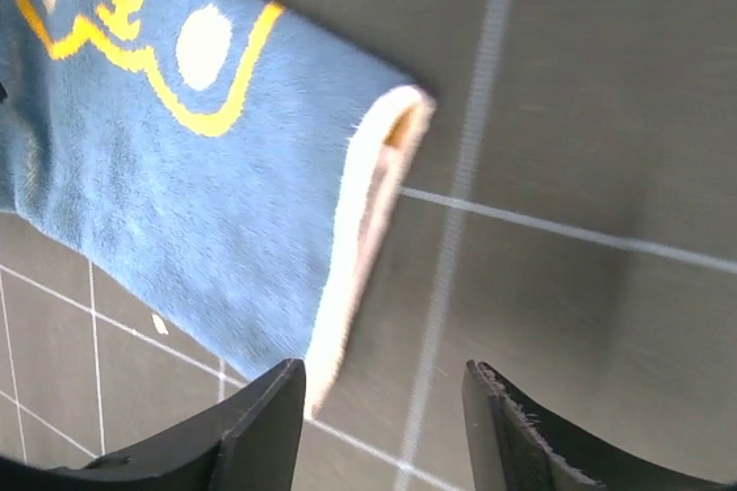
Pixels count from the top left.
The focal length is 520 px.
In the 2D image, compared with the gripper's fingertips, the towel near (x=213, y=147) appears higher.
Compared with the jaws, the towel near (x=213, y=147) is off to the left.
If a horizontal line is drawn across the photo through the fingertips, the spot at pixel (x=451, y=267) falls above it.
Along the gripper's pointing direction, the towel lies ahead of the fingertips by 3.4 inches.
